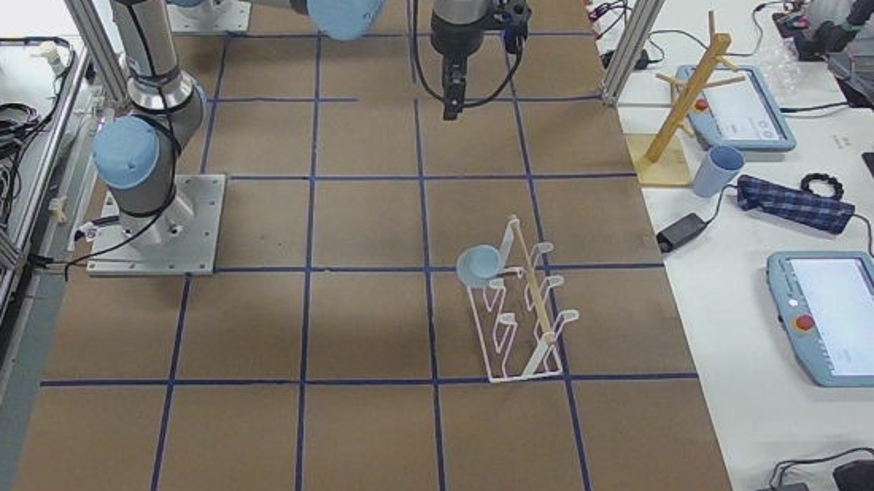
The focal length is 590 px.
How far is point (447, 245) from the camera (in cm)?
120.5
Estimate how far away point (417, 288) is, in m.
1.155
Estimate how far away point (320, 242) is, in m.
1.212
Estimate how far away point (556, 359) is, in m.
1.076
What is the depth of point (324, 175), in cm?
130.3
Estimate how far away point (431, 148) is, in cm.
134.0
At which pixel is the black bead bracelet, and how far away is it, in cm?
(808, 178), 137.9 cm
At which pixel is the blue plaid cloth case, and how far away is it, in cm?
(800, 207), 130.3 cm
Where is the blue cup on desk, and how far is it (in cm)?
(720, 164), 129.5 cm
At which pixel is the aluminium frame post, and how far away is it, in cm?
(653, 2), 118.2 cm
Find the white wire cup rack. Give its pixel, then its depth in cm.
(518, 331), 111.1 cm
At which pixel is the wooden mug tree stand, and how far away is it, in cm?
(665, 154), 139.8 cm
